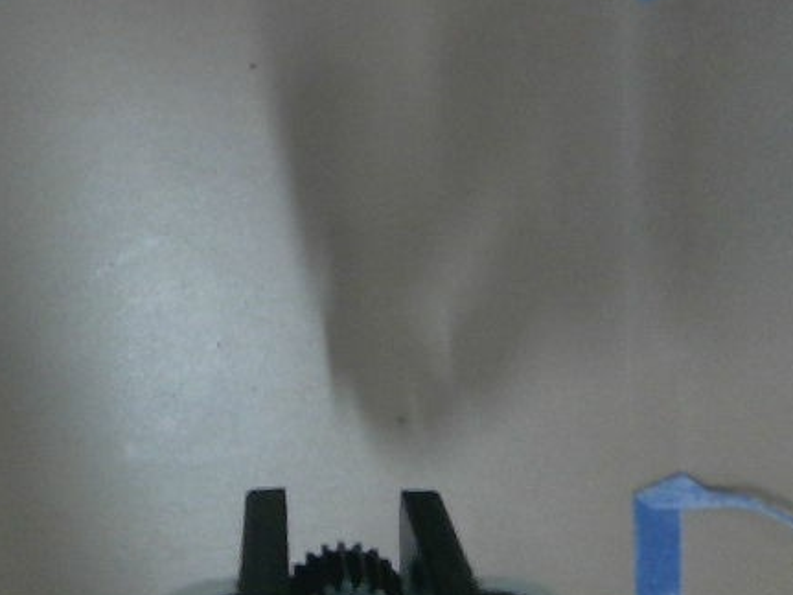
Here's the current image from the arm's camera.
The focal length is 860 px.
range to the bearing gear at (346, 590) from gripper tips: 0.9 cm
